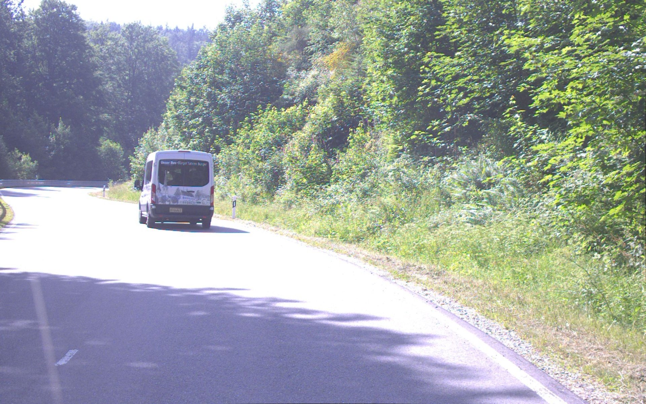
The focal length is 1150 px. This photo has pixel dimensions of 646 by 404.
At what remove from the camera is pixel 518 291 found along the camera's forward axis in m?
17.0

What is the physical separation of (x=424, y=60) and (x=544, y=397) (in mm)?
30519

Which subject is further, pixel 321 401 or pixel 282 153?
pixel 282 153

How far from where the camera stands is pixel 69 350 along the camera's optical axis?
34.2 ft

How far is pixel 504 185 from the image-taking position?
1140 inches

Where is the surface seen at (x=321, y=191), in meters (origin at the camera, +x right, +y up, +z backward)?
(0.01, 0.24, -41.65)

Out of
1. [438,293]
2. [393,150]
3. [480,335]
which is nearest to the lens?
[480,335]

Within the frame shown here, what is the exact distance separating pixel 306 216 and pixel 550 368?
3172 cm

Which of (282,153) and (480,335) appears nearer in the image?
(480,335)

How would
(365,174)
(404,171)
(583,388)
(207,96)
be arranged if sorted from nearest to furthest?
(583,388), (404,171), (365,174), (207,96)

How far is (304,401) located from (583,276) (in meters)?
9.32

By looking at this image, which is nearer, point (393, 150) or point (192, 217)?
point (192, 217)

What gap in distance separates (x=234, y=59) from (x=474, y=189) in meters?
49.7

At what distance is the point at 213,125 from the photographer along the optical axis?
77874 millimetres

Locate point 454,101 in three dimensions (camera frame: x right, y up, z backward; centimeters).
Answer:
(462, 330, -3983)

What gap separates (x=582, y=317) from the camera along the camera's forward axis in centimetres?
1419

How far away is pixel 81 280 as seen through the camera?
1750 centimetres

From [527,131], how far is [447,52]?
38.0 ft

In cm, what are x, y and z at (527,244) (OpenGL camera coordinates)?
(380, -86, -2123)

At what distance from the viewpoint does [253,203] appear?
52.3 meters

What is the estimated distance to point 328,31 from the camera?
71.8 metres

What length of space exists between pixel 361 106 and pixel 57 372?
41.7m

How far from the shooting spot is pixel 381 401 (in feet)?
26.7
